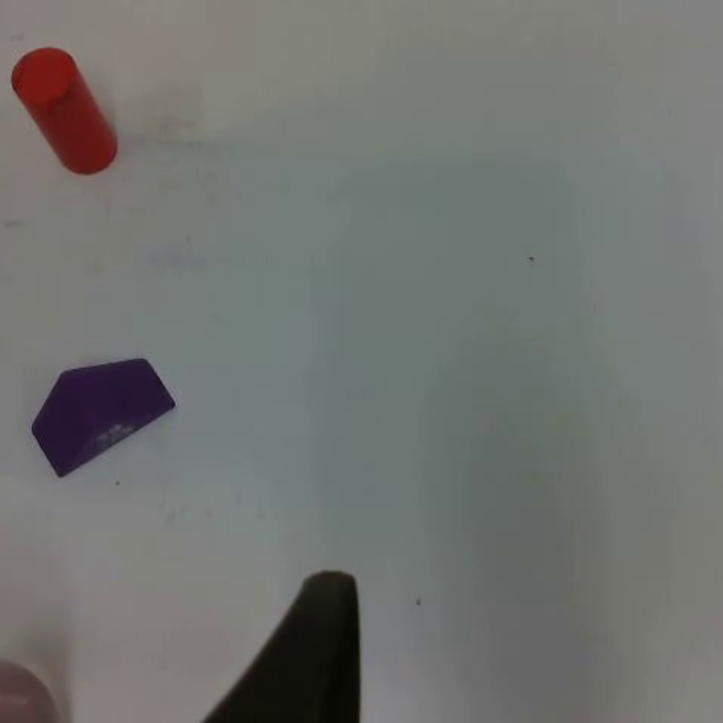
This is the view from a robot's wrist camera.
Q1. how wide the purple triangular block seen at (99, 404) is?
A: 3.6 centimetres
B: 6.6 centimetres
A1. A

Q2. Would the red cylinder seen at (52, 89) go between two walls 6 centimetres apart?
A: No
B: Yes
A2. B

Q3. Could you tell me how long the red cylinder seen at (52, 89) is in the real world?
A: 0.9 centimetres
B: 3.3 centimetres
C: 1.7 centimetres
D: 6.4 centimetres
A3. D

